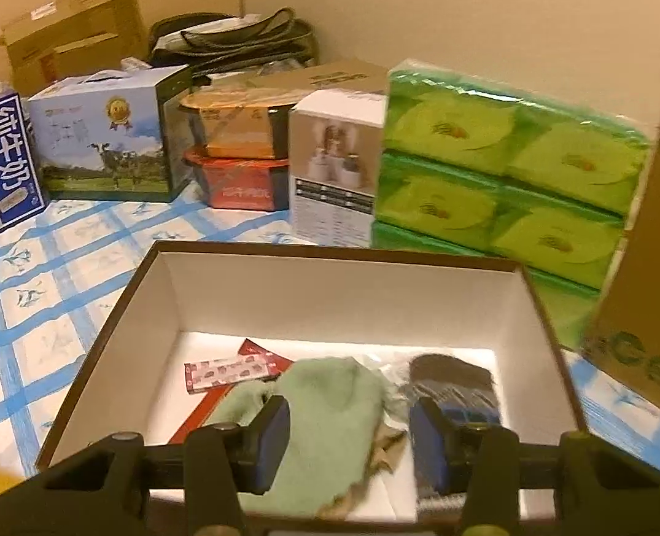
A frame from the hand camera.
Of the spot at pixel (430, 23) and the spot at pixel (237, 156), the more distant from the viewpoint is the spot at pixel (430, 23).
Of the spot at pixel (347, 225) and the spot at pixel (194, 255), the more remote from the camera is the spot at pixel (347, 225).
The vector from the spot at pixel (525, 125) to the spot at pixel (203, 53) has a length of 1039mm.
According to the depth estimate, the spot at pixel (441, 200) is 467mm from the camera.
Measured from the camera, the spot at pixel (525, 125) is 391mm away.
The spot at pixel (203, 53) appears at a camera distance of 1150mm.
